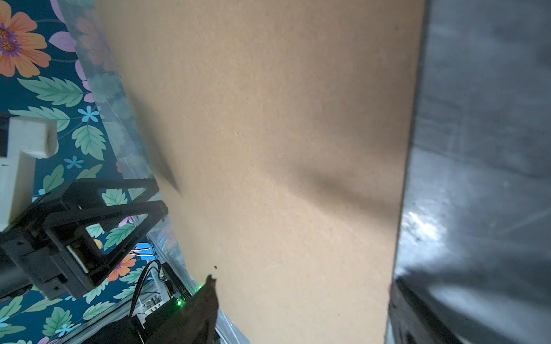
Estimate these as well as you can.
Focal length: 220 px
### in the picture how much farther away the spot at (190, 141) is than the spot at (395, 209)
about 10.0 cm

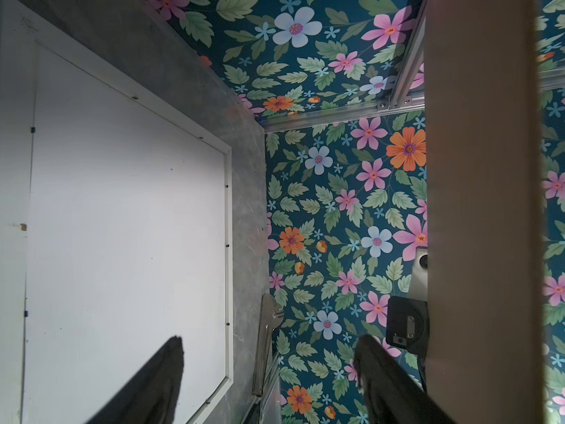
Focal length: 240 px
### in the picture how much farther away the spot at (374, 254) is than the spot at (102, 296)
about 51.1 cm

